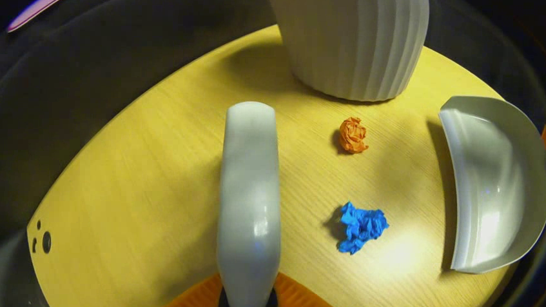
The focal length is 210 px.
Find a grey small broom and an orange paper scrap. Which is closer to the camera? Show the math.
Grey small broom: pixel (249, 201), depth ≈ 10.2 cm
Orange paper scrap: pixel (352, 135), depth ≈ 17.8 cm
Comparison: 10.2 < 17.8
Closer to the camera: grey small broom
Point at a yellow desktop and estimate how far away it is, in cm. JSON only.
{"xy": [142, 188], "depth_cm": 21.8}
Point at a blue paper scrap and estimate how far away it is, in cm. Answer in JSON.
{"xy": [361, 226], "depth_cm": 14.3}
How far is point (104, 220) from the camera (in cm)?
21.2
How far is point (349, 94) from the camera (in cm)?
20.3
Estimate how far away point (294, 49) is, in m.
0.188
